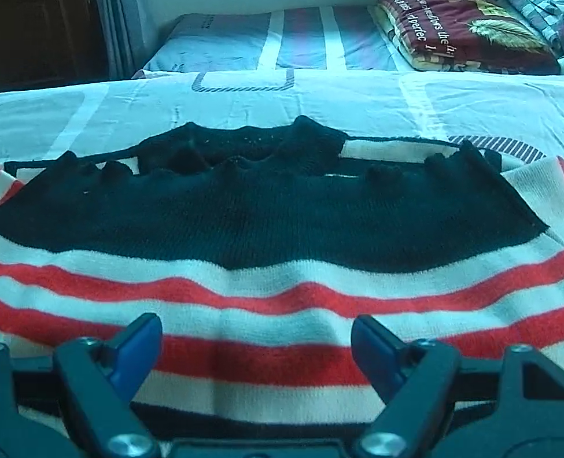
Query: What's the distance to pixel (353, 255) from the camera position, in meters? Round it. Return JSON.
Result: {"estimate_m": 0.22}
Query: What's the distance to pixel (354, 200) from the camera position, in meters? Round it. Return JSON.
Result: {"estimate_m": 0.27}
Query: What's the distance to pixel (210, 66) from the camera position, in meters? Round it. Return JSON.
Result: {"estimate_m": 1.21}
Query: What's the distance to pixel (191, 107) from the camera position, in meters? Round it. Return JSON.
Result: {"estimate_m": 0.40}
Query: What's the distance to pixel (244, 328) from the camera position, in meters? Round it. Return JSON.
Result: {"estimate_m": 0.18}
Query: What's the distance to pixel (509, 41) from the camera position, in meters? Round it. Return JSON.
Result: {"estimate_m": 1.05}
